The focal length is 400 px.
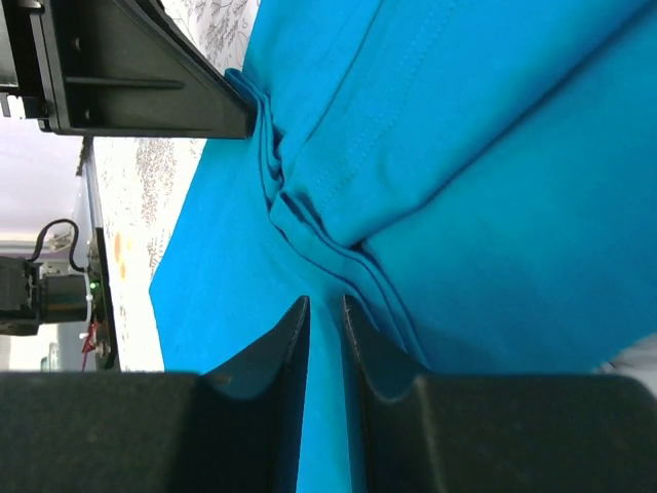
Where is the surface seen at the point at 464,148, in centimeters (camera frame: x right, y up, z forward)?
(3.7, 2.8, 11.0)

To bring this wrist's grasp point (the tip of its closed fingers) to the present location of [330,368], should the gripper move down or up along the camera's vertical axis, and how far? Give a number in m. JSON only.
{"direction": "down", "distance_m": 0.025}

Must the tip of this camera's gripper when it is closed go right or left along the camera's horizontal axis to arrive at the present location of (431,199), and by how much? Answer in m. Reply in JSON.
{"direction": "right", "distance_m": 0.033}

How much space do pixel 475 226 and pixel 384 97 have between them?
55mm

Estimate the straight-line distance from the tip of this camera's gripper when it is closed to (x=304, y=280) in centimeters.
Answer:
1.9

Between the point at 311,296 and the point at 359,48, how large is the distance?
94 millimetres

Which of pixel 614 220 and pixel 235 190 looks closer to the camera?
pixel 614 220

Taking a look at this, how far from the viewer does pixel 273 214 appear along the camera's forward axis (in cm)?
17.6

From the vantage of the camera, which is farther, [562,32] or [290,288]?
[290,288]

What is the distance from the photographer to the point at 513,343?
0.338 ft

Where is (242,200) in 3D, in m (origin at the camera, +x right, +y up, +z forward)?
(-0.044, 0.026, 0.208)

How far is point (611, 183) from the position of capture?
0.289ft

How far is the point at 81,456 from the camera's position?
0.098ft

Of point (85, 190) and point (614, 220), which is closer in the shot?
point (614, 220)

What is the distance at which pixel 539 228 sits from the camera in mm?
99

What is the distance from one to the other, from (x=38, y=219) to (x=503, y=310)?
0.874m

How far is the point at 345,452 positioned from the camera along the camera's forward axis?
0.147 meters

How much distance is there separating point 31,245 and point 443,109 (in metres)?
0.875

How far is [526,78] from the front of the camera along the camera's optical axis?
97 mm

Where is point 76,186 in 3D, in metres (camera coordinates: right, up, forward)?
(-0.456, 0.117, 0.722)

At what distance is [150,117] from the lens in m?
0.191

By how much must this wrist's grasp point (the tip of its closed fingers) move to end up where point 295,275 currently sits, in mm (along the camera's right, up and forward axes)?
(-13, 9, 21)

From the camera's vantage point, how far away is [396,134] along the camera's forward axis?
0.130 m

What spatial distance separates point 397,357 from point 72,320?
0.542 m

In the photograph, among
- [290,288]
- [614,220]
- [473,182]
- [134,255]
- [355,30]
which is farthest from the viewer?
[134,255]

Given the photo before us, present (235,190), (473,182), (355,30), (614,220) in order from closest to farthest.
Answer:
(614,220)
(473,182)
(355,30)
(235,190)

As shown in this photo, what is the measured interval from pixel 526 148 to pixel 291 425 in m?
0.087
